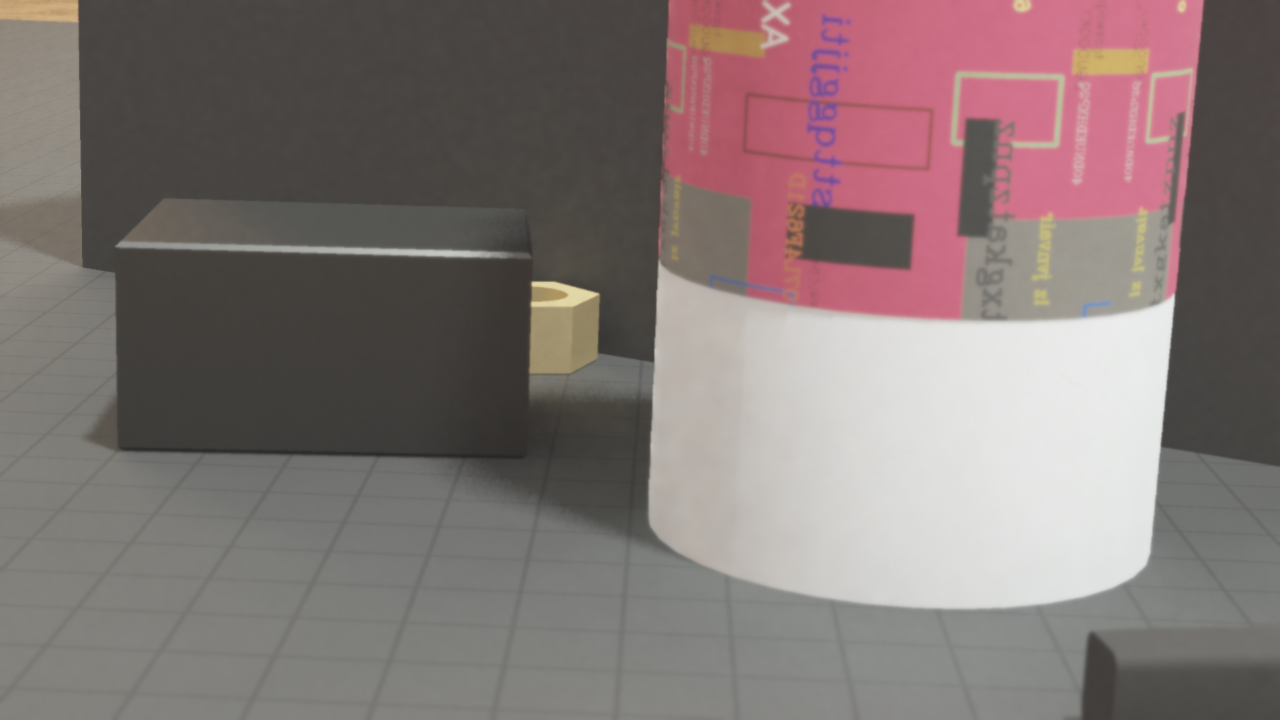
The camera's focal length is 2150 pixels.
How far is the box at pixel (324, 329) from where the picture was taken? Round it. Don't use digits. thirty-five centimetres
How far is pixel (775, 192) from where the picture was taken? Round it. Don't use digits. twenty-nine centimetres
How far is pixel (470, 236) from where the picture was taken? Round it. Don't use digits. thirty-seven centimetres
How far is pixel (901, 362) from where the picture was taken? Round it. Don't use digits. twenty-nine centimetres
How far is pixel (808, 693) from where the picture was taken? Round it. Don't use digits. twenty-six centimetres
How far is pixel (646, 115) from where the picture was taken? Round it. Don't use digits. forty-three centimetres
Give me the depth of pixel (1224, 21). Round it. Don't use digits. thirty-seven centimetres
